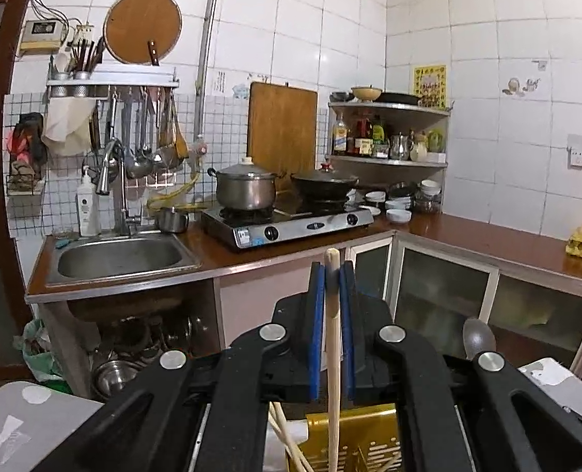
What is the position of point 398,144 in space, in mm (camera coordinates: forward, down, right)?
(1710, -525, 619)

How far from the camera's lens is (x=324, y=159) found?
186.9cm

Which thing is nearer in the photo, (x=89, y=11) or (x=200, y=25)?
(x=89, y=11)

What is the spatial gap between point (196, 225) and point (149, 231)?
22.8cm

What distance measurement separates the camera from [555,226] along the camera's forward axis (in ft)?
4.163

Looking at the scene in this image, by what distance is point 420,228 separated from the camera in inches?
59.42

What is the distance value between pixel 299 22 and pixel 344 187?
3.315ft

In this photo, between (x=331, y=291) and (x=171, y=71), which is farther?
(x=171, y=71)

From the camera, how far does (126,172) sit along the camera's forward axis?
1159 millimetres

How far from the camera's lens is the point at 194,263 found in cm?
101.1

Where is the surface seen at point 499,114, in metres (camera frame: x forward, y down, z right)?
(1.417, -0.658, 1.165)

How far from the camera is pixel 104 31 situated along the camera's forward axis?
979 mm

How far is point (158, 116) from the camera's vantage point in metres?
1.232

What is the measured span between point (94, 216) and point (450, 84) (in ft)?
6.767

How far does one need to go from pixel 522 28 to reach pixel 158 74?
6.335 feet

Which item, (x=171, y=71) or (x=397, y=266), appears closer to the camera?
(x=171, y=71)

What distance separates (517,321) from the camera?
3.512 feet

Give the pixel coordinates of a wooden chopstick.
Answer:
(334,381)
